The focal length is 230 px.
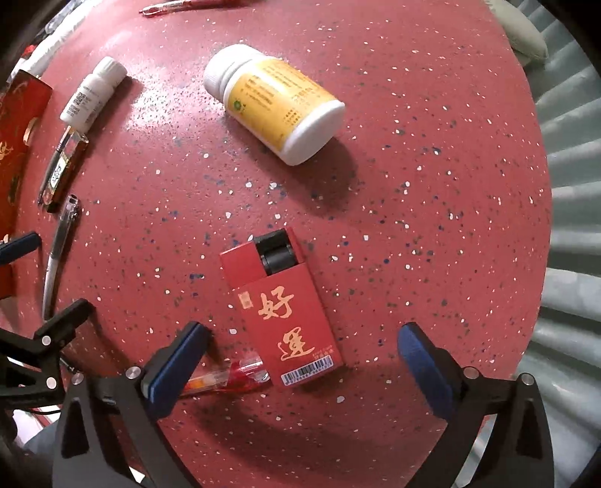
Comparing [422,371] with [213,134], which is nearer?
[422,371]

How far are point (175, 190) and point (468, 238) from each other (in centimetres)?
18.0

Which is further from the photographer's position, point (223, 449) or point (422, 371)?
point (223, 449)

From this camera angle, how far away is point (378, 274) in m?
0.12

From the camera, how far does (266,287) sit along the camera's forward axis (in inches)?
4.06

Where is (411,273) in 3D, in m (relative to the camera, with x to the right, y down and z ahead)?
(0.061, 0.009, 0.120)

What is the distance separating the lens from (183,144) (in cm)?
11.5

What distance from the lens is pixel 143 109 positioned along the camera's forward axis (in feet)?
0.37

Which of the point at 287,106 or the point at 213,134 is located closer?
the point at 287,106

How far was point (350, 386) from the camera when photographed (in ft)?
0.41

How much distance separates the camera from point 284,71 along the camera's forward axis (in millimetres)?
76

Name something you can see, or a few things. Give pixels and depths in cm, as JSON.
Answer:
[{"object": "red box", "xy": [291, 315], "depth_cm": 10.3}, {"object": "yellow-labelled bottle", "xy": [278, 101], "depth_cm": 7.7}, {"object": "red pen", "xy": [229, 375], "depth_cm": 12.0}]

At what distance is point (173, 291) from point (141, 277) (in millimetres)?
26

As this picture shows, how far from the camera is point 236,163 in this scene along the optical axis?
11.6 centimetres

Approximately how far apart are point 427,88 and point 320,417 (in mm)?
236

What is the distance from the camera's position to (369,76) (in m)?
0.11

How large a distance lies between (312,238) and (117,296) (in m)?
0.14

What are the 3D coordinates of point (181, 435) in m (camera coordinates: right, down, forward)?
(-0.099, 0.147, 0.129)
